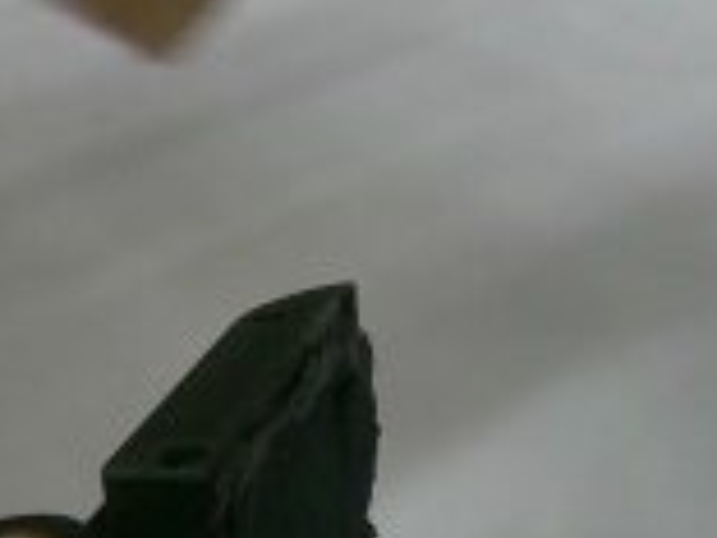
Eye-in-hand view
Estimate depth: the point at (218, 531). Give it in inches. Roughly is fine. Answer in JSON. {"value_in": 3}
Estimate the distance between the camera and the point at (484, 190). Give it in inches. Roughly is fine. Answer in JSON. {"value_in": 12}
Which sits closer to the camera, the point at (544, 103) or the point at (383, 489), in this frame? Answer in JSON. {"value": "point at (383, 489)"}
Camera-to-point at (190, 517) range (inches)? Roughly is fine. Answer in JSON. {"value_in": 3}
Order the point at (553, 16) and the point at (328, 429) by distance to the camera: which is closest? Answer in JSON. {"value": "point at (328, 429)"}
how far away is the point at (218, 531) from the point at (553, 16)
Give it in inches. Roughly is fine. Answer in JSON. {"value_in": 13}
How far is the point at (484, 190) from the point at (383, 489) (inches)? Roughly is fine. Answer in JSON. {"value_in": 4}
